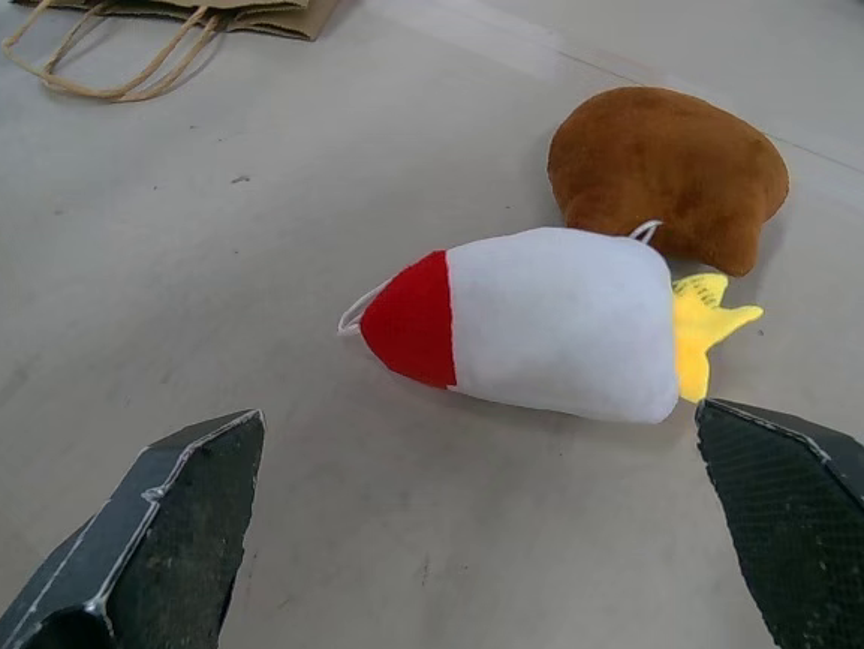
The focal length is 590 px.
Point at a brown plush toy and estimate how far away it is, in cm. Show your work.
Position in the image: (640, 153)
Edges: (553, 138), (779, 206)
Size in the image = sqrt((779 - 553)**2 + (206 - 138)**2) = 236 px
Real size ~ 9.8 cm
Depth = focal length * real size / size in the image = 590 * 9.8 / 236 = 24.5 cm
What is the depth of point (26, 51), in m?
0.334
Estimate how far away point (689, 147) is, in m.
0.228
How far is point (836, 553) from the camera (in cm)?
6.7
